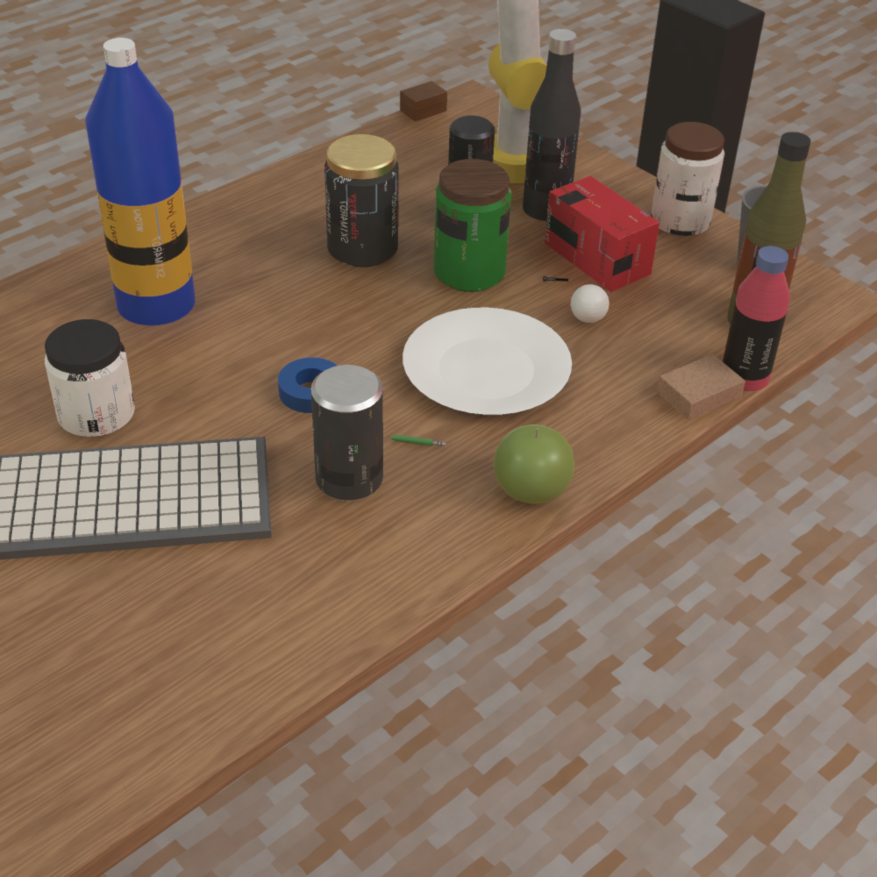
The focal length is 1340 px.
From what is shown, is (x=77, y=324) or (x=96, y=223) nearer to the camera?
(x=77, y=324)

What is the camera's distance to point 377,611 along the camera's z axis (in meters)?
1.19

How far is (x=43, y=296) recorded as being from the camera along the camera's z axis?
4.967 feet

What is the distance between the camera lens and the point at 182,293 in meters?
1.48

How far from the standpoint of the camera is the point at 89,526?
123.0 centimetres

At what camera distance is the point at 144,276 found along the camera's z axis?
4.709 feet

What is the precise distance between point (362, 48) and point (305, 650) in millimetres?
2875

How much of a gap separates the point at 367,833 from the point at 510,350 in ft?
2.74

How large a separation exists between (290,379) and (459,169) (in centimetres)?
31.3

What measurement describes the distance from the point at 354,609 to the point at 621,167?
0.82 meters

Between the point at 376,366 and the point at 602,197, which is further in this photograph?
the point at 602,197

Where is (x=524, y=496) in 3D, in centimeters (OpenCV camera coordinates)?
(8.1, 5.5, 126.0)

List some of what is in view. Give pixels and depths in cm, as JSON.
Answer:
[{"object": "keyboard", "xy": [133, 497], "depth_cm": 125.9}, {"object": "bottle", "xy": [139, 192], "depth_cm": 136.6}]

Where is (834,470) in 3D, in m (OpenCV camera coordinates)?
(0.746, 0.060, 2.516)

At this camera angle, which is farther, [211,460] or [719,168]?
[719,168]

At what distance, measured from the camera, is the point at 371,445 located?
124.5 centimetres

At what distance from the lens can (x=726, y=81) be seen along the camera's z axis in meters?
2.78

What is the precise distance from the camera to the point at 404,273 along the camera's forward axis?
1566 millimetres
